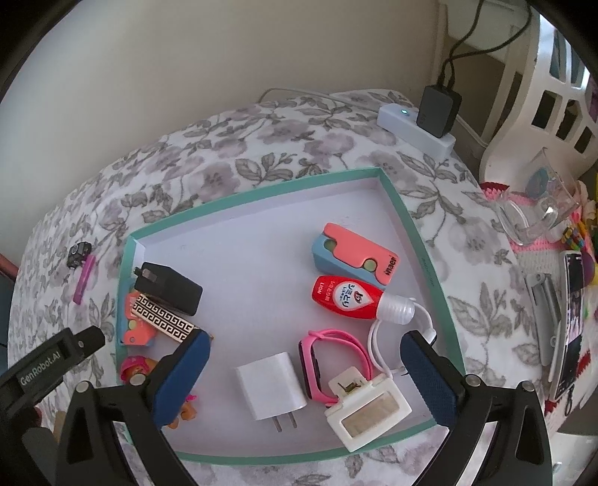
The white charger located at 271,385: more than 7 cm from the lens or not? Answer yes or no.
Yes
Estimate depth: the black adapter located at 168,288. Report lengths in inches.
Looks like 6.2 in.
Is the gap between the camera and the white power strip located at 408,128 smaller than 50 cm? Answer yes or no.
Yes
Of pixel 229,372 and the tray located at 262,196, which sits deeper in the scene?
The tray located at 262,196 is more distant.
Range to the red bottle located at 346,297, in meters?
The camera is 0.158 m from the red bottle located at 346,297.
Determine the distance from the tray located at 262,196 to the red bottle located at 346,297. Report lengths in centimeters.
Estimated: 12.9 cm.
